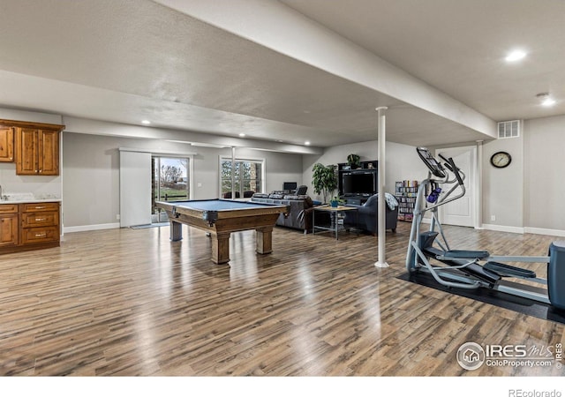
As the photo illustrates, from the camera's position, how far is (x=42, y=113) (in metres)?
5.36

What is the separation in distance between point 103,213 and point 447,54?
7.85 meters

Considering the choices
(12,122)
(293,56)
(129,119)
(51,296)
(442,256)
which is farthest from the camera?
(129,119)

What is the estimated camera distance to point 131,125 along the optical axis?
22.3ft

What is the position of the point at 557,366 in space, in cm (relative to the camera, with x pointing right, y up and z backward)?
(171, -104, -175)

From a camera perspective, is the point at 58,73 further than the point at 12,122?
No

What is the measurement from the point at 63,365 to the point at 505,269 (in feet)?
13.0

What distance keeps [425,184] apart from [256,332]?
2.77 m

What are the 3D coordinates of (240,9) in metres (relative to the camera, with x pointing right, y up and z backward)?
(-0.31, 1.40, -2.08)

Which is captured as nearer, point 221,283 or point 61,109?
point 221,283

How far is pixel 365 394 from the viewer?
1521mm

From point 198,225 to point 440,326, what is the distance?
3.35 meters

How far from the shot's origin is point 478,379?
1.63m

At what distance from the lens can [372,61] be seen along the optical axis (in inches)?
127

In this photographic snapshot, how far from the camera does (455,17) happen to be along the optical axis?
245 centimetres

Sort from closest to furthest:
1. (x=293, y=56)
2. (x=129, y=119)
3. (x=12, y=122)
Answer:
(x=293, y=56) → (x=12, y=122) → (x=129, y=119)

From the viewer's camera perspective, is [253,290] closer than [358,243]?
Yes

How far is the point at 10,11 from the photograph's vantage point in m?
1.82

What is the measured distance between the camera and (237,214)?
3.94 meters

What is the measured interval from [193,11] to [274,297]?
250cm

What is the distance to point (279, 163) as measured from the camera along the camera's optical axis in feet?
36.6

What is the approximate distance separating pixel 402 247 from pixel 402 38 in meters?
3.45

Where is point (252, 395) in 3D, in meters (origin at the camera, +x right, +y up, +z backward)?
(-0.16, -1.07, -1.52)
